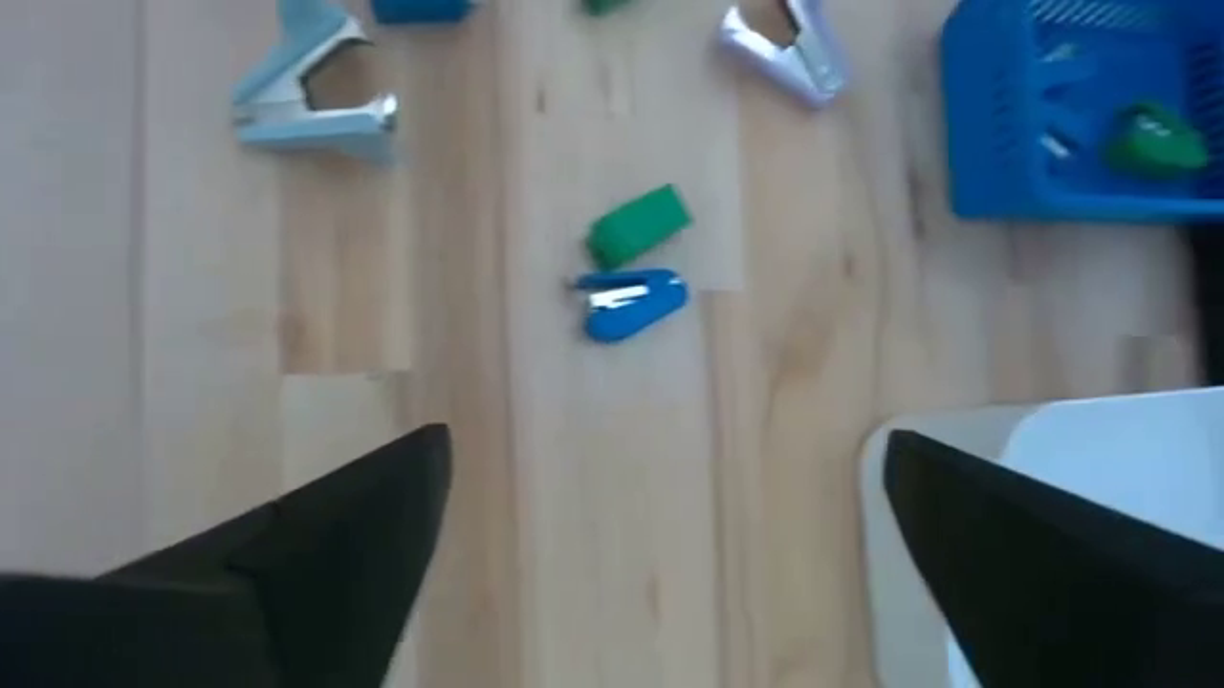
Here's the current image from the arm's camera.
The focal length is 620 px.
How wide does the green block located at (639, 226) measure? about 1.9 cm
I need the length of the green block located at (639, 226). about 3.9 cm
